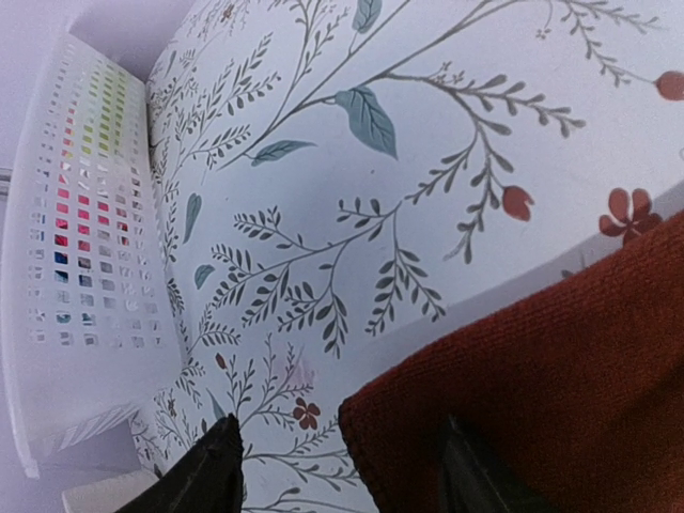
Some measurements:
The off-center distance of the white basket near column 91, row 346 from the gripper centerline is 4.6 inches to the left.
For alignment with the towel near column 569, row 378, the direction of travel is right.
Moving straight along its axis, the tool tip reaches the level of the white basket after 1.8 inches.
